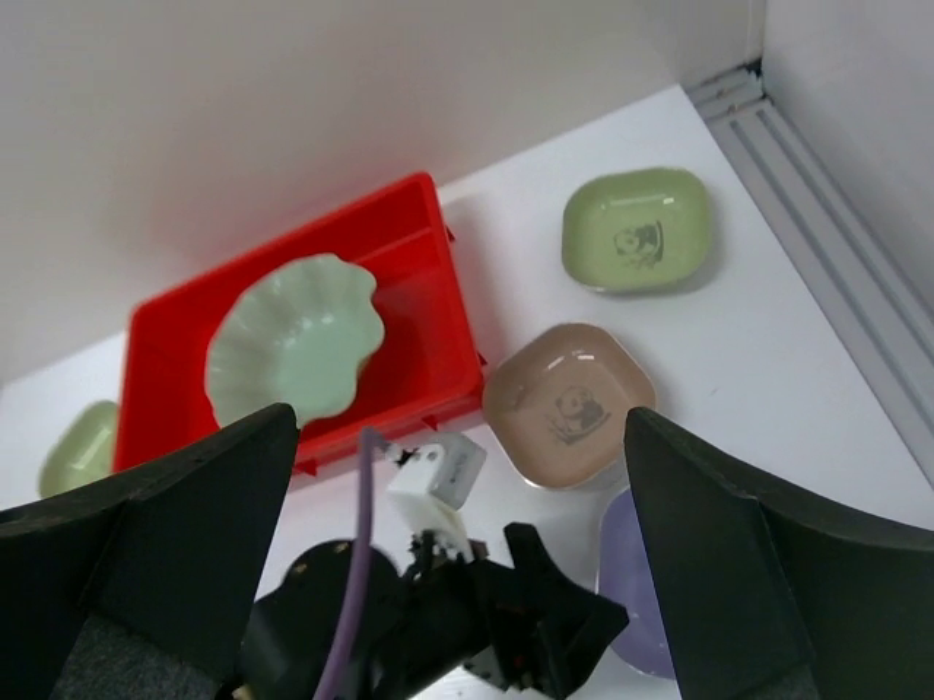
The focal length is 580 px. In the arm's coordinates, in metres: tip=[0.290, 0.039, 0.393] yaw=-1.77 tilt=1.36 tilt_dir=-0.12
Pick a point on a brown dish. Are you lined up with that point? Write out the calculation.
Brown dish: at (559, 400)
Spot straight below the gripper: (647, 570)
Offset right in the image: about -0.064 m
Offset up in the image: about 0.160 m
Image right, in the arm's axes = (cos(yaw), sin(yaw)) = (cos(-1.77), sin(-1.77)) = (-0.198, -0.980)
Image up, in the arm's axes = (-sin(yaw), cos(yaw)) = (0.980, -0.198)
Move = offset right * image right + offset up * image up = -0.064 * (-0.198, -0.980) + 0.160 * (0.980, -0.198) = (0.169, 0.031) m
Target = tip + move = (0.290, 0.039) + (0.169, 0.031) = (0.459, 0.070) m
Length of the move = sqrt(0.169^2 + 0.031^2) = 0.172 m
Lined up (within 0.02 m)? 0.172 >= 0.02, so no
